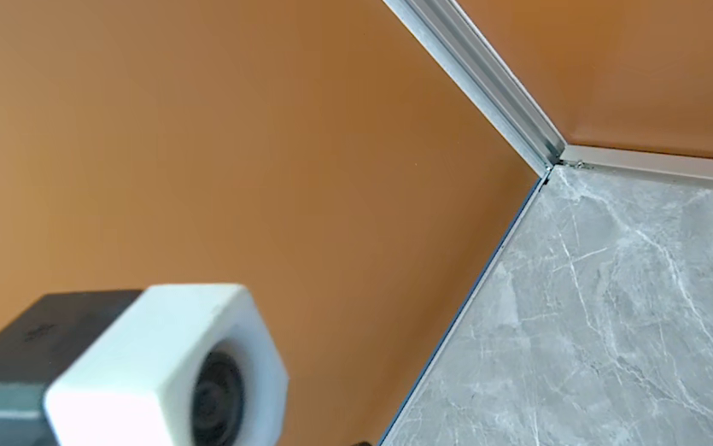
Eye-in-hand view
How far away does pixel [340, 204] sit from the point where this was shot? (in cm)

Roughly 66.6 centimeters

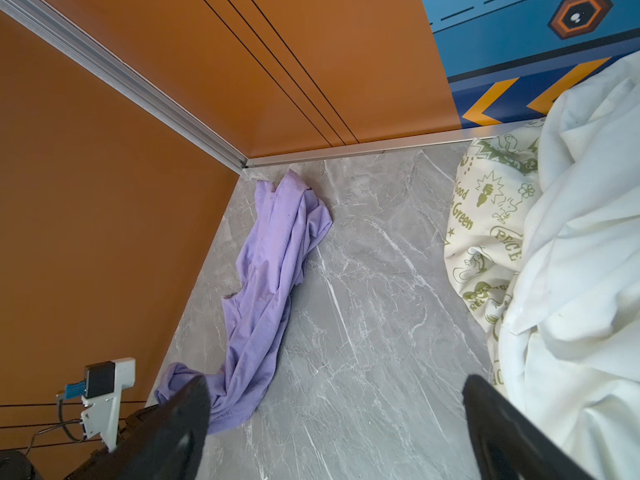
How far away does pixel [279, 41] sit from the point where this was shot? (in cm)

Roughly 41.1 centimeters

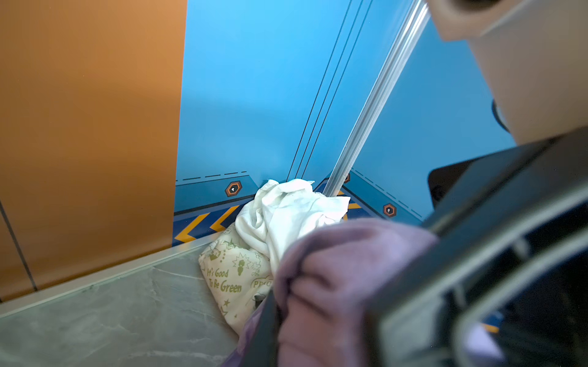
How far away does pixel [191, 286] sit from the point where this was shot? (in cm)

Roughly 40.2 centimeters

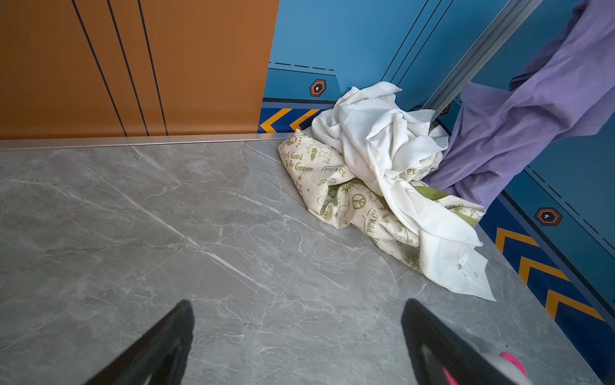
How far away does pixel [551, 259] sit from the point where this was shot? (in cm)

Roughly 53.8 centimeters

